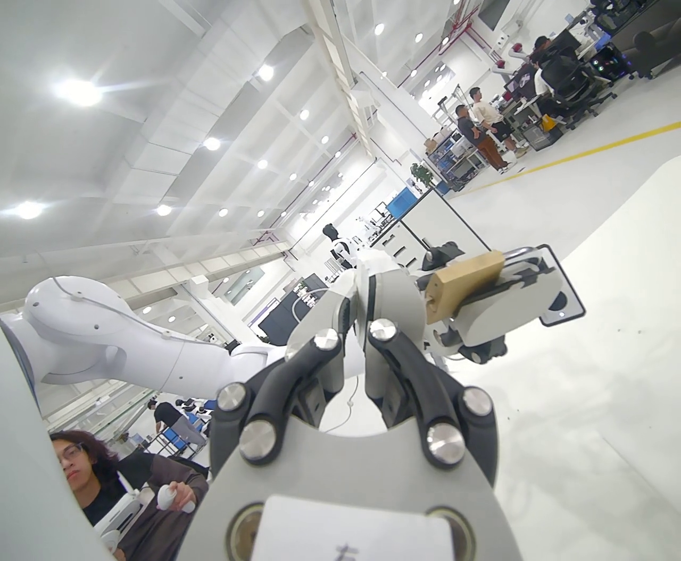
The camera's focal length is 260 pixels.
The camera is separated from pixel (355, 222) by 21 feet.
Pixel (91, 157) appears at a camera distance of 8 feet.
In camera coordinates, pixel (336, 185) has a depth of 21 feet.
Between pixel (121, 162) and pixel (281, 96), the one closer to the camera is pixel (121, 162).
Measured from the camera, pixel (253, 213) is 19 feet away.
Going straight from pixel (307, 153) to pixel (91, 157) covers 13 feet.
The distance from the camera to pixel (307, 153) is 19 feet.
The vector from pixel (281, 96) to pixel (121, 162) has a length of 9 feet.
